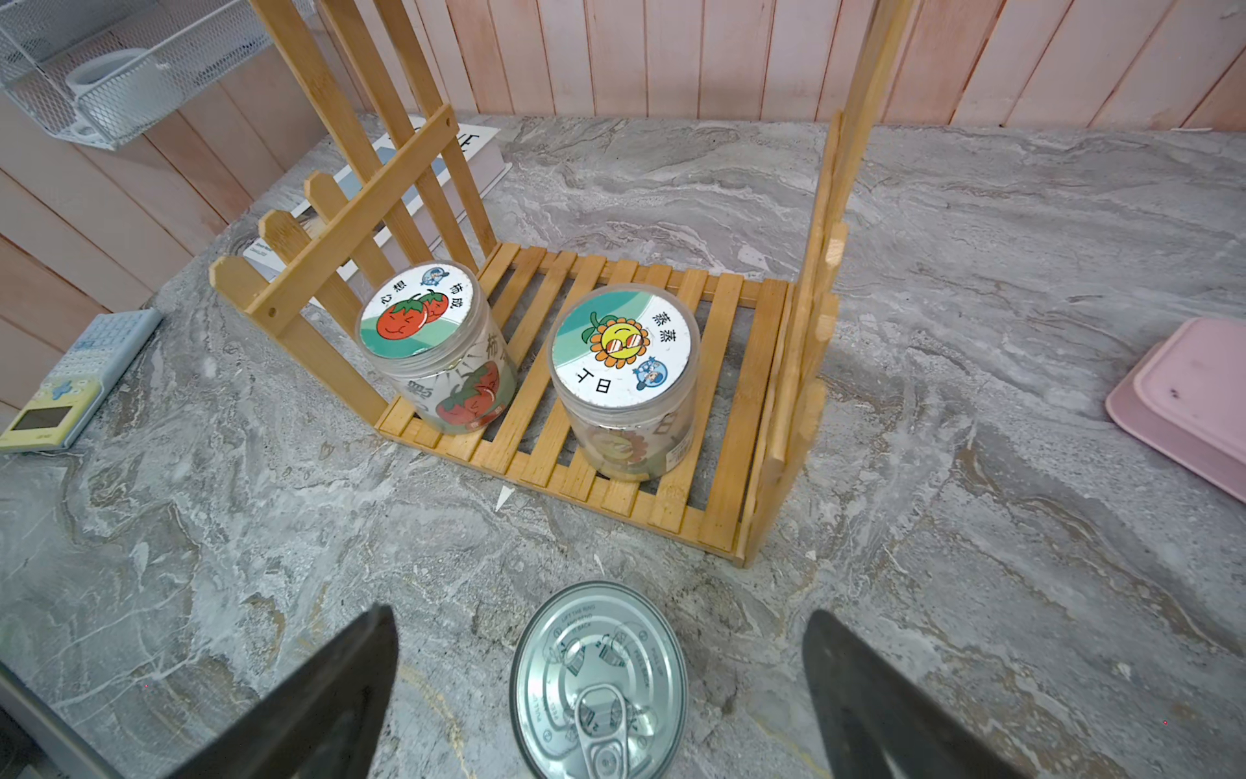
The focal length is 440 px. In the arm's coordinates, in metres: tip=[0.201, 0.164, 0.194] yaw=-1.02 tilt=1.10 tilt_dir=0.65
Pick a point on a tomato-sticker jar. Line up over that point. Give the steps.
Tomato-sticker jar: at (430, 336)
Where the gripper would land: (647, 674)
Error right in the image ≈ -0.118 m
Error up in the image ≈ 0.159 m
Image right, in the arm's axes = (cos(yaw), sin(yaw)) = (cos(-1.02), sin(-1.02)) = (0.523, -0.852)
Image up, in the arm's axes = (-sin(yaw), cos(yaw)) = (0.852, 0.523)
Move = error right × image right + error up × image up = -0.118 × (0.523, -0.852) + 0.159 × (0.852, 0.523) = (0.074, 0.184) m
New position = tip + move = (0.201, 0.164) + (0.074, 0.184) = (0.275, 0.348) m
Length of the move = √(0.074² + 0.184²) = 0.198 m
Lined up before moving (within 0.02 m)? 0.198 ≥ 0.02, so no
